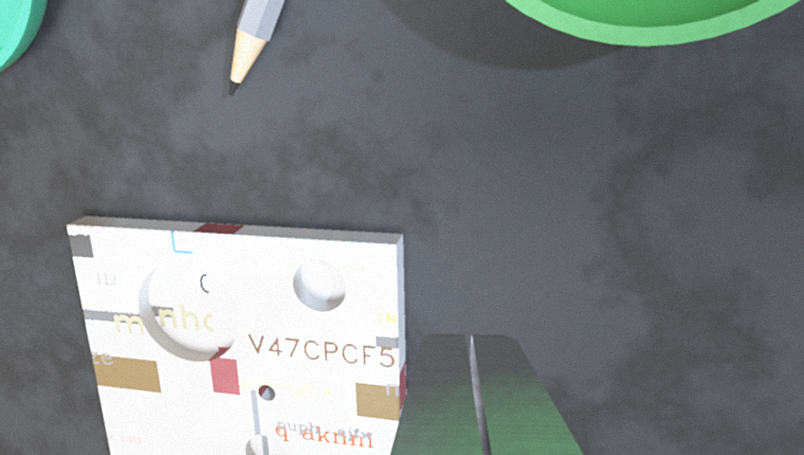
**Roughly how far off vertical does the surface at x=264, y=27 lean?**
about 31 degrees

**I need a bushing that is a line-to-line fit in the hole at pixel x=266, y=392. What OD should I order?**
about 6 mm

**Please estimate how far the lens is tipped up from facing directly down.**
about 23 degrees

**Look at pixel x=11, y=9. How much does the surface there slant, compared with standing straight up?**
about 90 degrees

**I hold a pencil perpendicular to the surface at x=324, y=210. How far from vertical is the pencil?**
about 0 degrees

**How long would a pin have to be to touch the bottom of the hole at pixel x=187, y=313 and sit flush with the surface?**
about 6 mm

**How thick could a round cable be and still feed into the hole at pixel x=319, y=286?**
about 15 mm

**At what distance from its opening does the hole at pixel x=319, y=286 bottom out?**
about 7 mm

